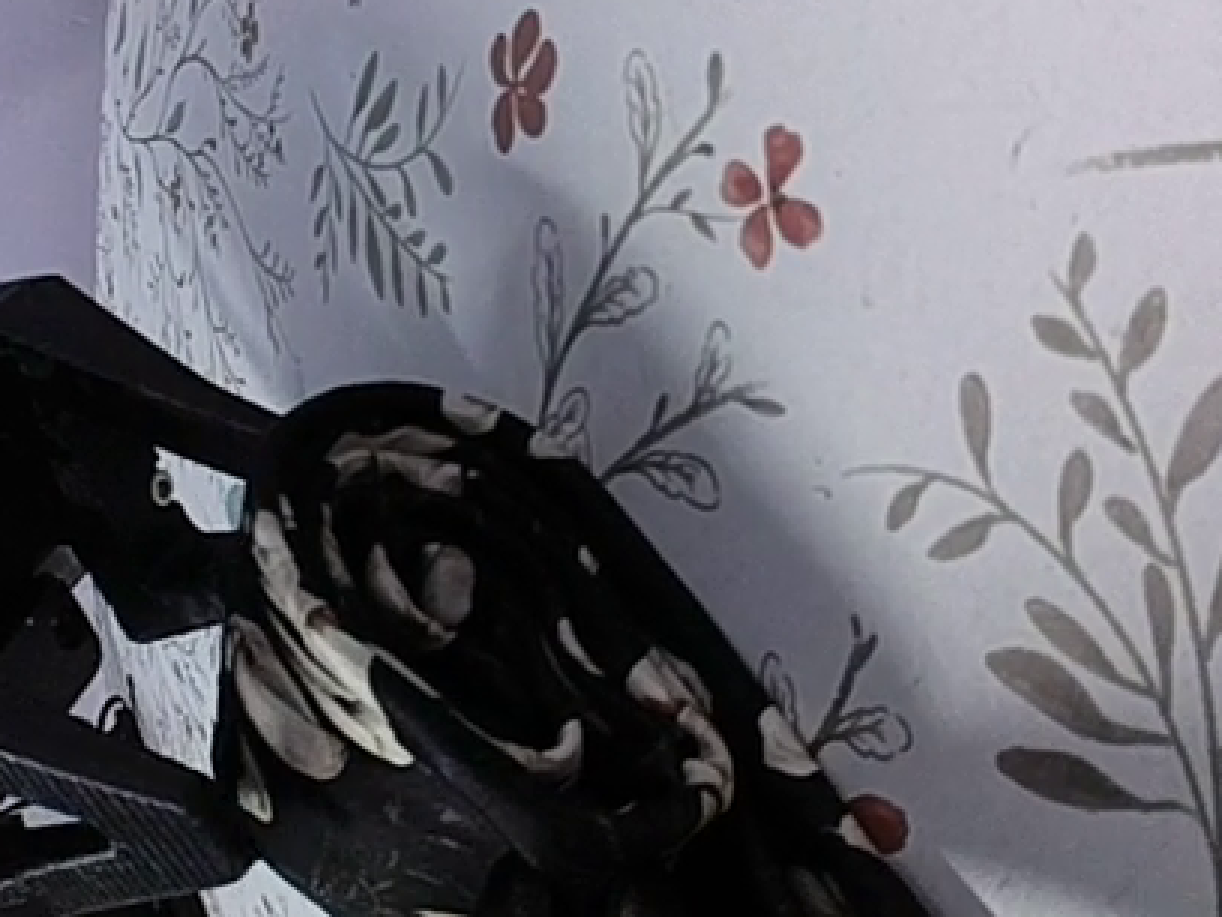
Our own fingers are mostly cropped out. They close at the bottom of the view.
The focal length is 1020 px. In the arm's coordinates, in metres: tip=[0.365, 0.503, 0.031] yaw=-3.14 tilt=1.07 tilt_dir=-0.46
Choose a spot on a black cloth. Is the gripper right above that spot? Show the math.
Black cloth: pixel (495, 744)
Spot straight below the gripper: (578, 878)
Offset right in the image ≈ 0.003 m
Offset up in the image ≈ 0.018 m
Image right, in the arm's axes = (cos(yaw), sin(yaw)) = (cos(-3.14), sin(-3.14)) = (-1.000, -0.002)
Image up, in the arm's axes = (-sin(yaw), cos(yaw)) = (0.002, -1.000)
Move = offset right × image right + offset up × image up = 0.003 × (-1.000, -0.002) + 0.018 × (0.002, -1.000) = (-0.003, -0.018) m
New position = tip + move = (0.365, 0.503) + (-0.003, -0.018) = (0.362, 0.485) m
Length of the move = √((-0.003)² + (-0.018)²) = 0.018 m
Lined up (within 0.02 m)? 0.018 < 0.02, so yes
